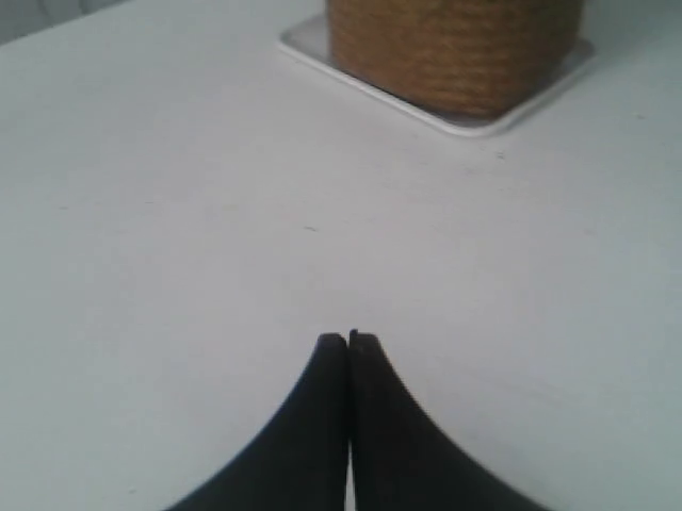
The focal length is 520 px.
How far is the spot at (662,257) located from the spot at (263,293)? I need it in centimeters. Close to 22.2 cm.
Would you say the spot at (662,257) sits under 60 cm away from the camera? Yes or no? yes
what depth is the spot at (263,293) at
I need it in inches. Its depth is about 11.8 in.
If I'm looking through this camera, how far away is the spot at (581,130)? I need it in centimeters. The depth is 38.9 cm.
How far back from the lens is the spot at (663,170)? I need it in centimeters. 34.6 cm or so.
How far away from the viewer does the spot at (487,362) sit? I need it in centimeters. Close to 25.3 cm.
